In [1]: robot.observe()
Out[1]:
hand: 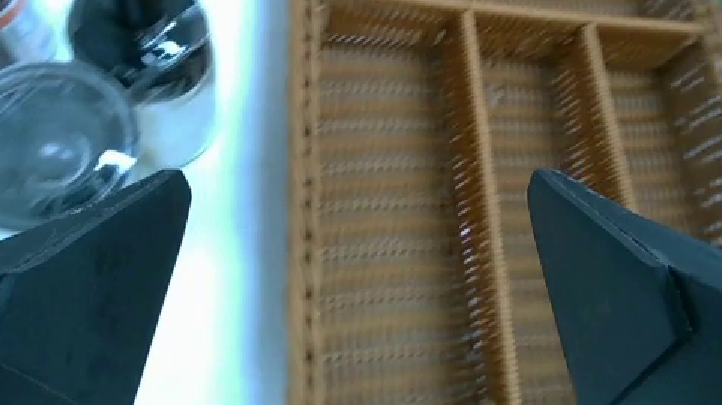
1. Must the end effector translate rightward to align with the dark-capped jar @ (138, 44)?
no
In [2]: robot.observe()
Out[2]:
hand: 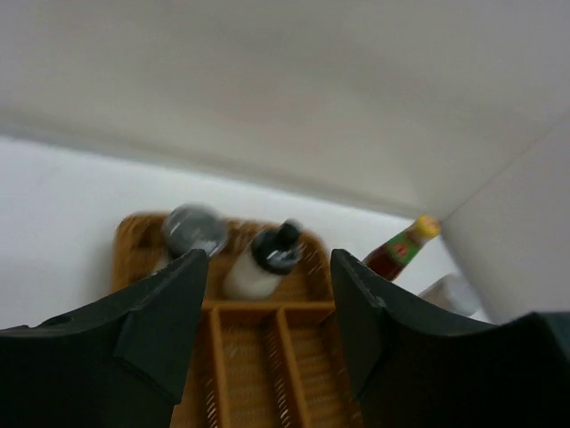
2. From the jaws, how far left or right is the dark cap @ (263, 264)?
Centering the tool tip on the dark cap @ (263, 264) calls for a sideways translation of 0.5 inches left.
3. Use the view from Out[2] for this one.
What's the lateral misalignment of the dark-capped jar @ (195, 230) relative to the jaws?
Centering the tool tip on the dark-capped jar @ (195, 230) calls for a sideways translation of 3.0 inches left.
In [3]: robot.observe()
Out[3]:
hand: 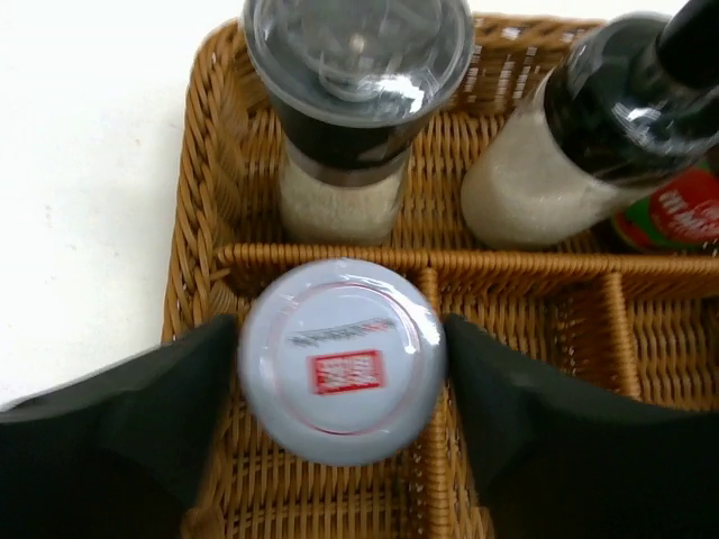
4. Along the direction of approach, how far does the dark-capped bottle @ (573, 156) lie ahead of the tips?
The approach-axis offset between the TCP and the dark-capped bottle @ (573, 156) is 2.1 inches.
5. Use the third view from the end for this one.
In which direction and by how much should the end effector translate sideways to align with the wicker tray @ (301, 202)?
For the fingers to line up with the wicker tray @ (301, 202), the hand should shift 1.2 inches left.
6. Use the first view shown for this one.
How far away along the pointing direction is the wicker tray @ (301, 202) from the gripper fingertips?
For the fingertips to be even with the wicker tray @ (301, 202), the arm must advance 2.6 inches.
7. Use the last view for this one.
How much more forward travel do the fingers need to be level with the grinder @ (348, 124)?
Along the gripper's pointing direction, the grinder @ (348, 124) lies ahead of the fingertips by 0.8 inches.
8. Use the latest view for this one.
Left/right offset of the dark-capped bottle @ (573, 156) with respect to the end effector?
Measured left/right from the fingertips, the dark-capped bottle @ (573, 156) sits 3.4 inches right.
